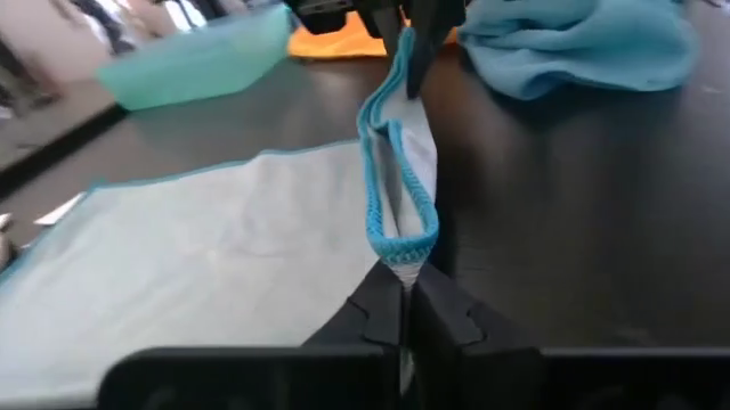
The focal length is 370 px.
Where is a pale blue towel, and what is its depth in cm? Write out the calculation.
Position in the image: (541, 43)
Endpoints: (468, 50), (697, 50)
Size in pixels = 697 - 468 = 229 px
Real size ≈ 17.1 cm
Depth = focal length · real size / size in pixels = 370 · 17.1 / 229 = 27.6 cm
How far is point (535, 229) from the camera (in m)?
0.176
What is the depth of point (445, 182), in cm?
22.4
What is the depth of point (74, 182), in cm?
39.8
